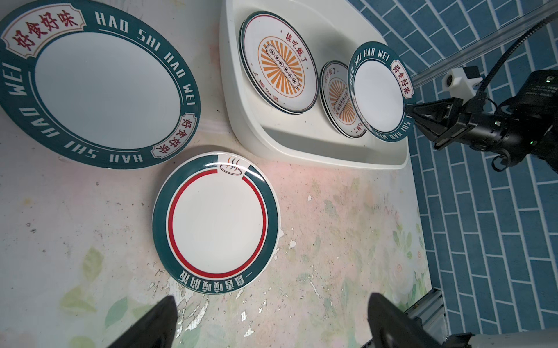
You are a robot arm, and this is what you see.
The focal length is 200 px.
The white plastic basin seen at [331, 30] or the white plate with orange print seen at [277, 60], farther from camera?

The white plastic basin

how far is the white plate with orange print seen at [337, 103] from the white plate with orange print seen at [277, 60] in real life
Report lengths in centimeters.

Approx. 18.0 cm

